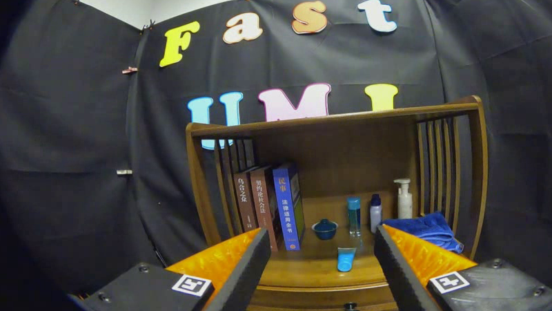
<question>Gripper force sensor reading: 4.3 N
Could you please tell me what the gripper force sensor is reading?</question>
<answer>It reads 4.3 N.</answer>
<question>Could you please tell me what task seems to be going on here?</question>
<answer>The gripper seems to be reaching toward the items on a shelf, perhaps to pick up or arrange one of them.</answer>
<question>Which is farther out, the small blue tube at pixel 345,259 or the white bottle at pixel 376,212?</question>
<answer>white bottle</answer>
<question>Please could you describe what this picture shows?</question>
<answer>A two-fingered gripper with orange parts faces a shelf holding books, bottles, a small dark blue bowl or cup and a blue cloth, with colourful letters on a dark fabric backdrop behind it.</answer>
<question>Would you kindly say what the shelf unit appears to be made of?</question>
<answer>It appears to be made of brown wood.</answer>
